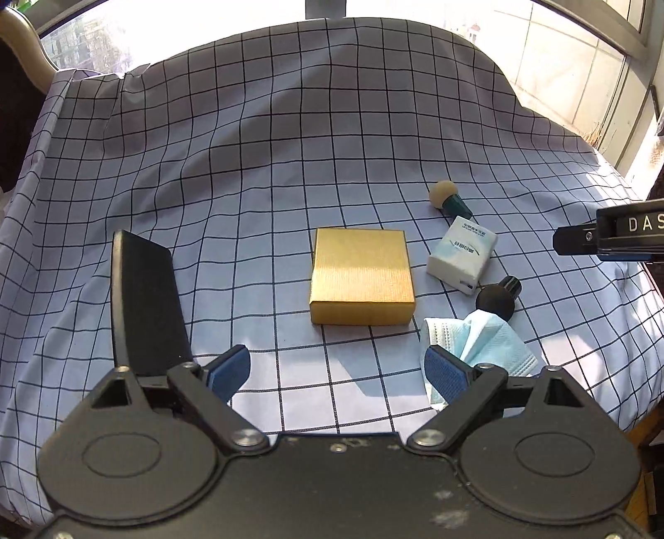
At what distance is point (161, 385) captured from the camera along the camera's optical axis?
8.2cm

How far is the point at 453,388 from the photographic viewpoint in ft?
0.36

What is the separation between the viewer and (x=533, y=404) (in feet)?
0.22

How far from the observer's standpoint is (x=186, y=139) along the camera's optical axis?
360mm

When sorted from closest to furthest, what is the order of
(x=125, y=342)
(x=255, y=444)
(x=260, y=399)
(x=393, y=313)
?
(x=255, y=444), (x=125, y=342), (x=260, y=399), (x=393, y=313)

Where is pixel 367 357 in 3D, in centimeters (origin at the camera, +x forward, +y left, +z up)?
(24.6, -2.2, -6.7)

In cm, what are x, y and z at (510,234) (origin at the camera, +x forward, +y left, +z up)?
(33.7, -20.7, 4.8)

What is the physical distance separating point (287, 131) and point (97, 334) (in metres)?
0.33

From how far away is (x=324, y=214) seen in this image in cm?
35.4

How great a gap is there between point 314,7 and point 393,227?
385 millimetres

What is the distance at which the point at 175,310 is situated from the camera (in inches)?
10.03

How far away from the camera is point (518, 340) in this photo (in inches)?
7.77

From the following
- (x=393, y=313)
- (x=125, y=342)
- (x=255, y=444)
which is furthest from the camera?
(x=393, y=313)

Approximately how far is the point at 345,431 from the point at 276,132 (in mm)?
347

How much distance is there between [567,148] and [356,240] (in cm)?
48.9

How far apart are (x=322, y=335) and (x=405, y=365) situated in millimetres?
74

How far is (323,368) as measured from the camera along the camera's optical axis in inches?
9.43

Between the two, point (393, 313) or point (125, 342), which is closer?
point (125, 342)

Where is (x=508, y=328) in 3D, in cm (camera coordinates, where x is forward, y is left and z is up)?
(20.3, -12.4, -4.0)

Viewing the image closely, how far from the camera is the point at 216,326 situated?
25.9cm

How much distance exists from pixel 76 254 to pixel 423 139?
50.8cm

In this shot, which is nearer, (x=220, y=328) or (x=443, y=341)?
(x=443, y=341)

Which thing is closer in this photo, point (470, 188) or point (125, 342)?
point (125, 342)
